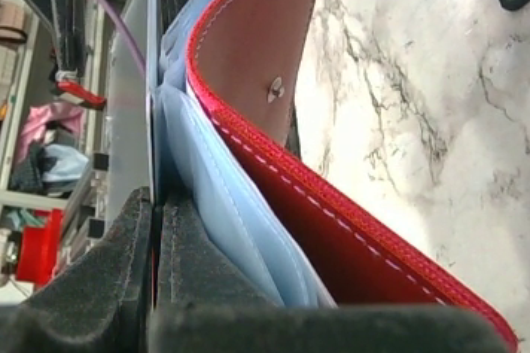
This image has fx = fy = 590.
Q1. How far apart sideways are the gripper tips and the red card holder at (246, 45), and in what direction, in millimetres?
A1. Right: 20 mm

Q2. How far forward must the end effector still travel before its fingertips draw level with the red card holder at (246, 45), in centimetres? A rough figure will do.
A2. 3 cm

